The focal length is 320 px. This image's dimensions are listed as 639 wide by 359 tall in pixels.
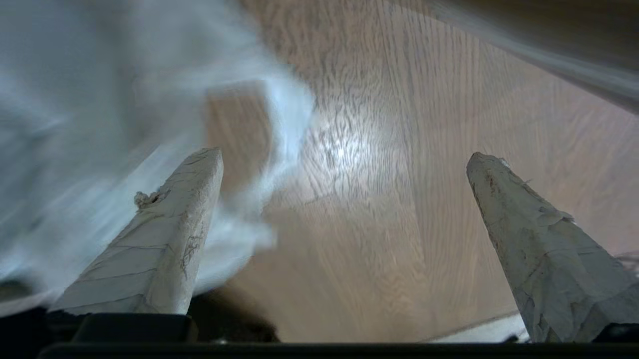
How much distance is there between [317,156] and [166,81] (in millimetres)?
242

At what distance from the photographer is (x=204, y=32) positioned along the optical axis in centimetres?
38.9

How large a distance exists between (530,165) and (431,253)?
0.872 feet

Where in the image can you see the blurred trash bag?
[99, 125]

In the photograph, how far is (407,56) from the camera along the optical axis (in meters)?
0.45

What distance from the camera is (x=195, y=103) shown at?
1.448ft

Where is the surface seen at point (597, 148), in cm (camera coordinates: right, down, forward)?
(51.4, -6.4, 58.8)

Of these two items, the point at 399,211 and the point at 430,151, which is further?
the point at 399,211

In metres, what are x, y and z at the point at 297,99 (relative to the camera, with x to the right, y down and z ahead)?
(-0.032, -0.119, 0.462)

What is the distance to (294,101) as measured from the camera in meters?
0.46

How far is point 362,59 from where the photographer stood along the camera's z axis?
0.44 m

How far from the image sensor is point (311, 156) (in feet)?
1.73

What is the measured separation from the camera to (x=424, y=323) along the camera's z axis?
2.912ft

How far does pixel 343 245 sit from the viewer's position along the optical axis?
65.8cm

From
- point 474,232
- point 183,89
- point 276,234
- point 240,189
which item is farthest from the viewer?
point 474,232

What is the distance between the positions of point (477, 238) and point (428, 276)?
0.14 m

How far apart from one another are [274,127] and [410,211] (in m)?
0.32

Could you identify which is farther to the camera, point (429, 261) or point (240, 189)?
point (429, 261)
